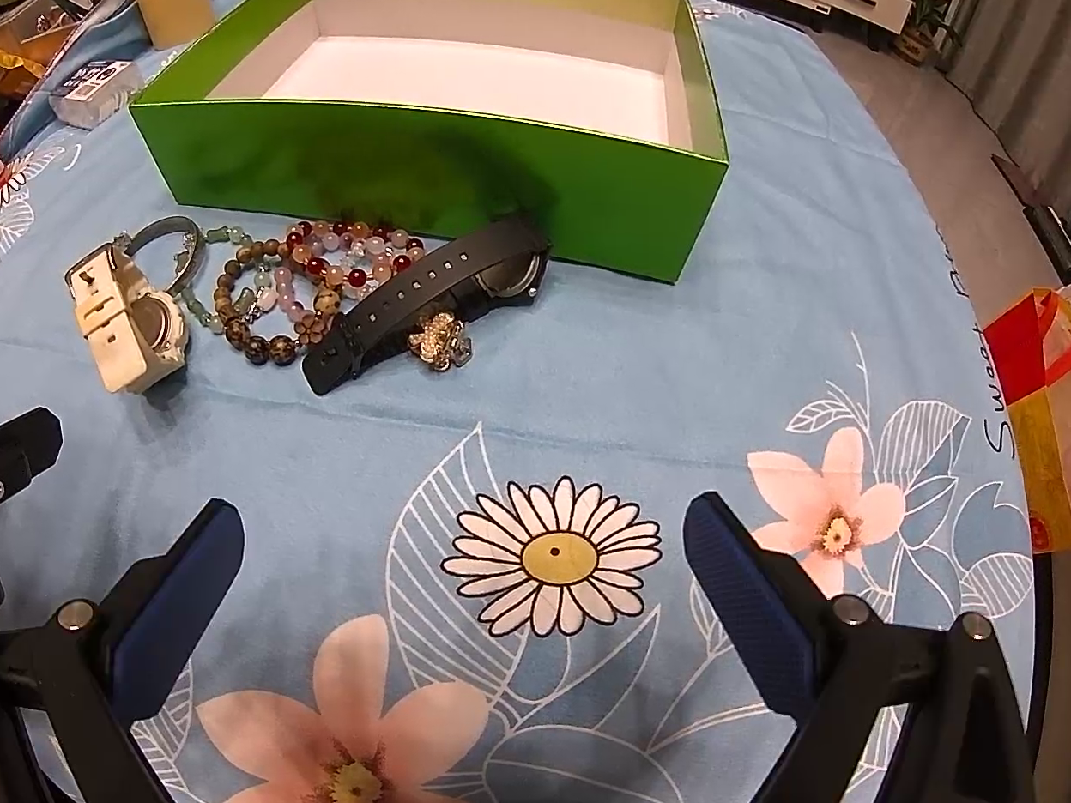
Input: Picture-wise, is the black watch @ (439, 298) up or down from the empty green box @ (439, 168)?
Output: down
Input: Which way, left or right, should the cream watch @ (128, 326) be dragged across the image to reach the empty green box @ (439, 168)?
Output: right
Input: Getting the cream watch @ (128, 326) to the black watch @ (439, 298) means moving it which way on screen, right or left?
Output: right
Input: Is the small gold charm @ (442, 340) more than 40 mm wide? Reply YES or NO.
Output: NO.
